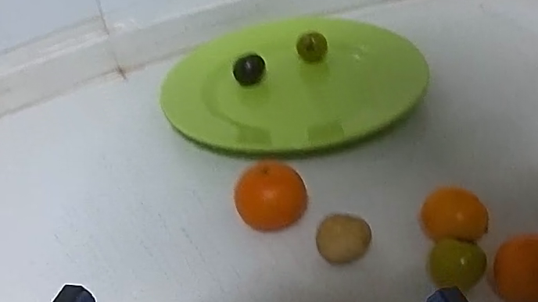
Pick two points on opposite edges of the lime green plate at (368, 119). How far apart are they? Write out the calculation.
True span ≈ 21.6 cm
Edge pixels: (160, 108), (428, 66)
Apparent span = sqrt((428 - 160)^2 + (108 - 66)^2) = 271 px
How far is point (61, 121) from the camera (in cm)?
42.5
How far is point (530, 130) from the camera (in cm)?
31.4
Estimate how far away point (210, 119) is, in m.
0.360
